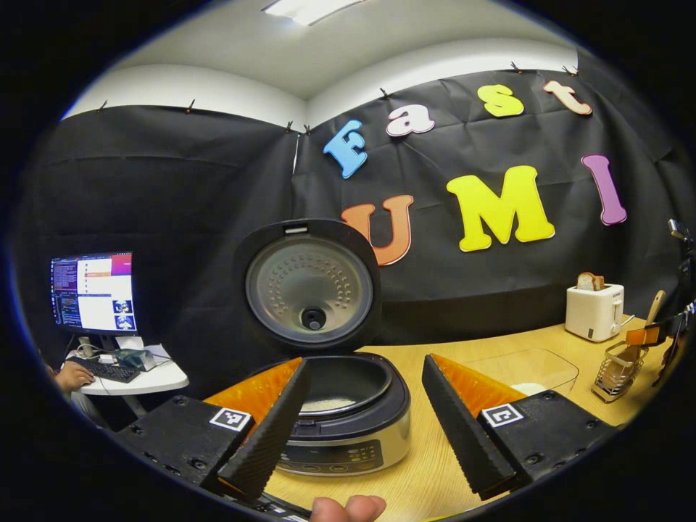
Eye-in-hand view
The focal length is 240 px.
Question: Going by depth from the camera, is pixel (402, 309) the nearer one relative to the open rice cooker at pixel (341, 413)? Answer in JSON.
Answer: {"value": false}

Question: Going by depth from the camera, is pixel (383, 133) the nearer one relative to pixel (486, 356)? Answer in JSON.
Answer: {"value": false}

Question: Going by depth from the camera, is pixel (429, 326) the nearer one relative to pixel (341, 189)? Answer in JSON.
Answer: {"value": true}

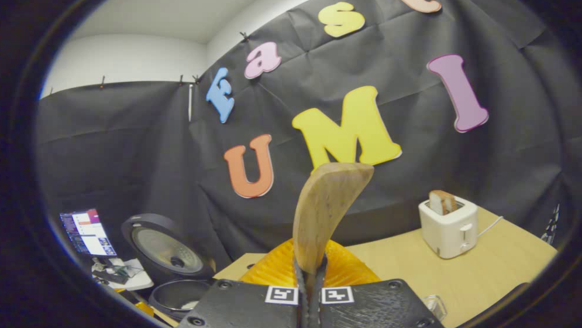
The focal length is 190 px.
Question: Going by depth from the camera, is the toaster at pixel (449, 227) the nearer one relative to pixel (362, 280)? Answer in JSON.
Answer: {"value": false}

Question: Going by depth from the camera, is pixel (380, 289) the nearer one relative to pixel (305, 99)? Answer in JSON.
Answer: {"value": true}

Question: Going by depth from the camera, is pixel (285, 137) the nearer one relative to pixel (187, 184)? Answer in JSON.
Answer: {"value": true}

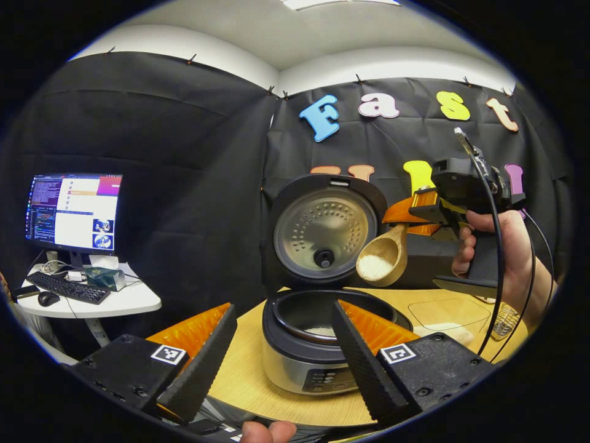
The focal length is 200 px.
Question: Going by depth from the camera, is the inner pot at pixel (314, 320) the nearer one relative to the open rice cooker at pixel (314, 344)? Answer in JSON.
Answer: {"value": false}

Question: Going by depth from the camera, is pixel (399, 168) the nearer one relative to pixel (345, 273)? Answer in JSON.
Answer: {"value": false}

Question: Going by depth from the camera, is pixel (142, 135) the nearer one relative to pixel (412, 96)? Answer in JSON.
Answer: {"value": true}

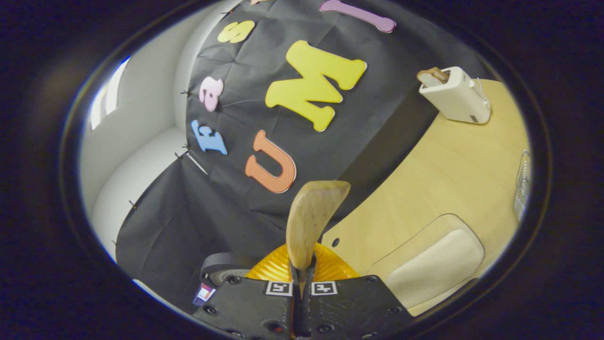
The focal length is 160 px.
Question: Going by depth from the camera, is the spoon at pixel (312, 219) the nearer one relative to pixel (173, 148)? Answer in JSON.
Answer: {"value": true}

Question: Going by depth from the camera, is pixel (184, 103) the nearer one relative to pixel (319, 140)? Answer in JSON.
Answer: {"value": false}

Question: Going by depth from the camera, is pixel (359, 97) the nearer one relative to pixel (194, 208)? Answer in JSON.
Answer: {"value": true}

